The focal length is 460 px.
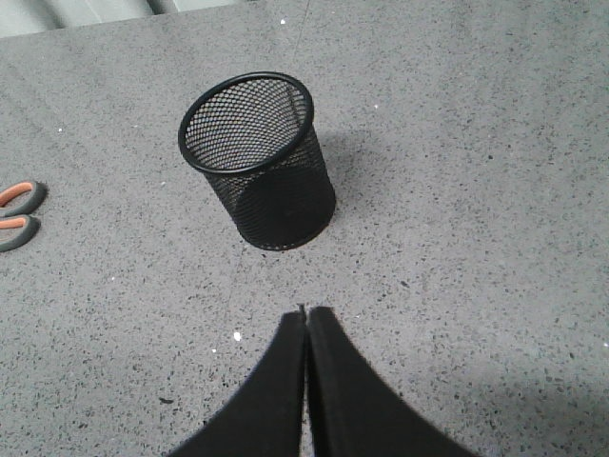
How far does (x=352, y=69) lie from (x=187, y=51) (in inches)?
7.89

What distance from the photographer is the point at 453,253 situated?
1.014 feet

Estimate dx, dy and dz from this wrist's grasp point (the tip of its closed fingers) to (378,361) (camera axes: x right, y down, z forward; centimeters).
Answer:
(4.2, 5.4, 16.4)

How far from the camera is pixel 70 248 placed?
396mm

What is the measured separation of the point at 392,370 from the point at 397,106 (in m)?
0.224

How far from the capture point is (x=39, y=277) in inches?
15.17

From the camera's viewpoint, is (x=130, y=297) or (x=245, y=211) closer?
(x=245, y=211)

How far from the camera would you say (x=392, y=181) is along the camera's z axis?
356mm

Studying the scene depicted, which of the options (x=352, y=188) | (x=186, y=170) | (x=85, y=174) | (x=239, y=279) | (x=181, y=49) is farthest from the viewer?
(x=181, y=49)

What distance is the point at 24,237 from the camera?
0.411m

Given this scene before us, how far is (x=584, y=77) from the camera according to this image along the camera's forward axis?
366 millimetres

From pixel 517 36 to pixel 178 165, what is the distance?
0.319m

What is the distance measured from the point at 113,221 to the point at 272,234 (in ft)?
0.523

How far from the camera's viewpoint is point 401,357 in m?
0.280

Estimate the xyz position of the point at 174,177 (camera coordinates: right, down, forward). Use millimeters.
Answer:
(-119, -36, 415)

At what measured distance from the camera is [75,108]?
51.5cm

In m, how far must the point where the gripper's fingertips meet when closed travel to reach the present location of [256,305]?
0.211

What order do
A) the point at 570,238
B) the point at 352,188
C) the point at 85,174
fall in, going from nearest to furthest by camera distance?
the point at 570,238, the point at 352,188, the point at 85,174

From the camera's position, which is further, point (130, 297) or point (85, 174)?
point (85, 174)

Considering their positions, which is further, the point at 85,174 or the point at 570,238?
the point at 85,174

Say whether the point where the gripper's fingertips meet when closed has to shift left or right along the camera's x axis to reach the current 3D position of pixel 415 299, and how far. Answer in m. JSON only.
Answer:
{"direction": "right", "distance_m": 0.068}

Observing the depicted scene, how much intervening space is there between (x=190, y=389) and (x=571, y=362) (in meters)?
0.224

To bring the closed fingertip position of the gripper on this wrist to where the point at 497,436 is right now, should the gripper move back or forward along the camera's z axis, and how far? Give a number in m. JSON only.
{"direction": "forward", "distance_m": 0.127}

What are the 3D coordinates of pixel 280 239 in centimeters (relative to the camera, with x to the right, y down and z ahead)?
(-2.0, 1.5, 33.5)

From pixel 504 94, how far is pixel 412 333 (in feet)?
0.700

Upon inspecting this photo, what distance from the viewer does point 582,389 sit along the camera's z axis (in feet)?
0.811

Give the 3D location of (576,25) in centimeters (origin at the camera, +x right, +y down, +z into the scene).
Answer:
(22.8, -16.4, 39.9)
